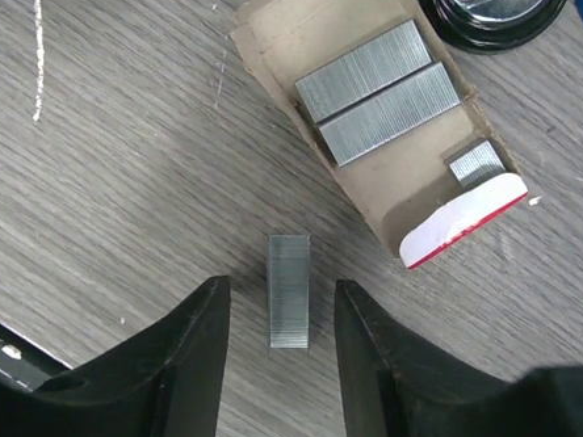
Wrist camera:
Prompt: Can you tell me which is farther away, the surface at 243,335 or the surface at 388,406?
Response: It would be the surface at 243,335.

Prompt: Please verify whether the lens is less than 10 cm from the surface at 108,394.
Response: Yes

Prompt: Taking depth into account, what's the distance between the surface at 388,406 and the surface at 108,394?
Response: Approximately 3.7 cm.

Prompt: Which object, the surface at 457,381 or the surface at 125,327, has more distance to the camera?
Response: Farther: the surface at 125,327

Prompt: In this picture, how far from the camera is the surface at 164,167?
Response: Estimated at 14.8 cm.

